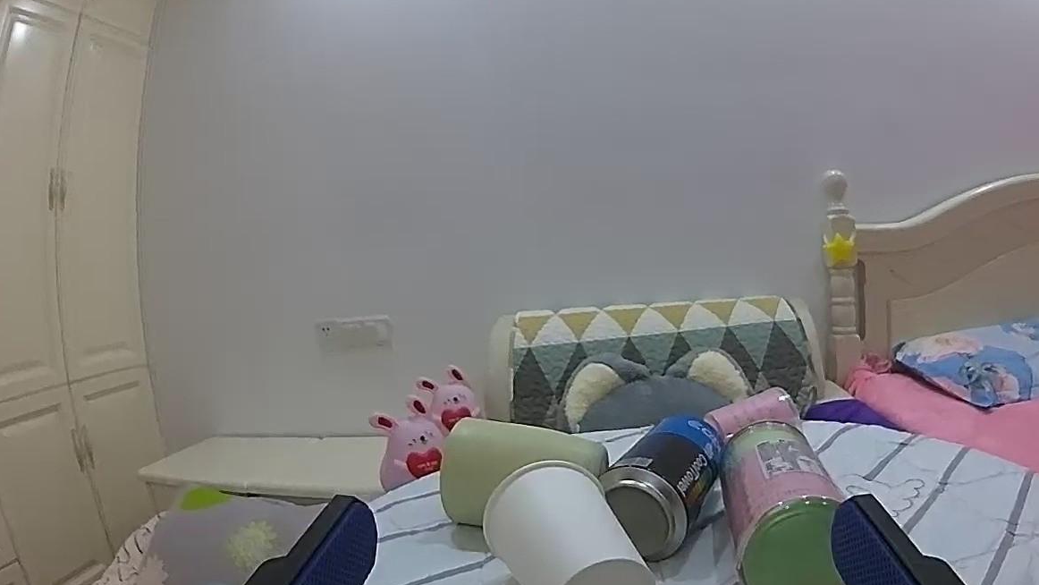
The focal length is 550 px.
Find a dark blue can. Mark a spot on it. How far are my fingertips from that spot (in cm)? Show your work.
Where the fingertips would meet: at (600, 482), depth ≈ 13.1 cm
Dark blue can: at (669, 485), depth ≈ 30.9 cm
Ahead = object depth - fingertip depth = 30.9 - 13.1 = 17.8 cm
Right of the fingertips ≈ 3.9 cm
Down from the fingertips ≈ 5.0 cm
Straight-line distance = √(ahead² + right² + down²) = √(17.8² + 3.9² + 5.0²) = 18.9 cm
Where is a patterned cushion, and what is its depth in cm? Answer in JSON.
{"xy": [658, 351], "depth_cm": 118.5}
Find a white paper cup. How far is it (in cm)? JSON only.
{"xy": [570, 563], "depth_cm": 22.7}
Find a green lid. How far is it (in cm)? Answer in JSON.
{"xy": [779, 518], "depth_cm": 23.9}
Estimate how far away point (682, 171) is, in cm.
130.5
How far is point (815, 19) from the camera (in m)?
1.215
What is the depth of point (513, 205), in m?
1.339
